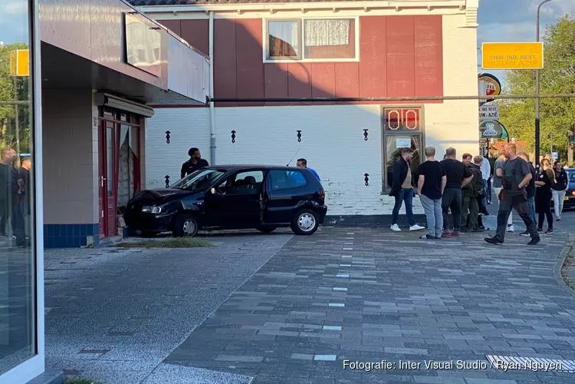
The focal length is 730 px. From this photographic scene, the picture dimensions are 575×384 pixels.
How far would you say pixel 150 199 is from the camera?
44.5 feet

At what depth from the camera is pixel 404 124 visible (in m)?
18.3

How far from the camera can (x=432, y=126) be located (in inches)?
715

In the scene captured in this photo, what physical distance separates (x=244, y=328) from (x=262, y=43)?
12.8 m

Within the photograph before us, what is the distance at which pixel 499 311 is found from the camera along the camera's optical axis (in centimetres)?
738

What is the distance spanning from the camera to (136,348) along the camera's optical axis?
5.76 m

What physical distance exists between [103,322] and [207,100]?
8830 millimetres

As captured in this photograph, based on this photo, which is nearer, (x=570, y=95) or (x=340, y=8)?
(x=570, y=95)

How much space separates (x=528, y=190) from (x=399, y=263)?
4504 mm

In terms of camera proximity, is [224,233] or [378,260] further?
[224,233]

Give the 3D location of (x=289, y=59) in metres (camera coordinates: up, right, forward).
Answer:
(3.33, 0.05, 18.27)

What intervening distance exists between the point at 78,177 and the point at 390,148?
28.3ft

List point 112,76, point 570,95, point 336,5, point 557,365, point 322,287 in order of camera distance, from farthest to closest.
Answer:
1. point 336,5
2. point 570,95
3. point 112,76
4. point 322,287
5. point 557,365

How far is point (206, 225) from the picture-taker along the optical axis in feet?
45.7

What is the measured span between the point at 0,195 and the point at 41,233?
383 millimetres

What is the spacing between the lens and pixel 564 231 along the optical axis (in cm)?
1625

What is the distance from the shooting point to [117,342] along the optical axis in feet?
19.5

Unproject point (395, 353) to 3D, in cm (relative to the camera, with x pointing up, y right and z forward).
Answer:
(-127, 85, 570)

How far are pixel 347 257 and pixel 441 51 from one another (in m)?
8.66

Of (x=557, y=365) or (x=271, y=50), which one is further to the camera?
(x=271, y=50)

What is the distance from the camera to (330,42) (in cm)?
1823

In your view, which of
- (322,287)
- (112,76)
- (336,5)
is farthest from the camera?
(336,5)

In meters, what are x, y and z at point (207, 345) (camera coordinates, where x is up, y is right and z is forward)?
(-1.24, -0.65, 5.87)
